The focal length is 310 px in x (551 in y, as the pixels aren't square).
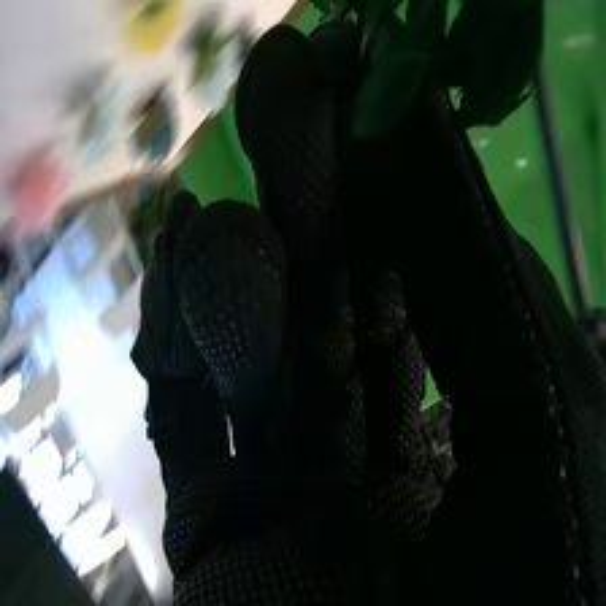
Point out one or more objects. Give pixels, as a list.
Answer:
- pink flower (39, 185)
- yellow flower (152, 20)

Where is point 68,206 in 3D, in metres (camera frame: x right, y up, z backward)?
(-0.259, 0.058, -0.331)

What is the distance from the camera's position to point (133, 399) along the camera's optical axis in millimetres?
3105

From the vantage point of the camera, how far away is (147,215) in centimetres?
320.1

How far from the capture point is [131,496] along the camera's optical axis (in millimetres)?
3338

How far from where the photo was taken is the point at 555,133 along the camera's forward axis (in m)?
0.42

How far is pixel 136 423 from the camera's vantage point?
10.362 feet

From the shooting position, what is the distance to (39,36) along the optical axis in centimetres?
16.6

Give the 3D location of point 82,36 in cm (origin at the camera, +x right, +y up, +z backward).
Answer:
(-13.6, 9.0, -18.4)

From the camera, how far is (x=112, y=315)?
278.5 cm

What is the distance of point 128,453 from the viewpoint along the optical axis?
127.20 inches
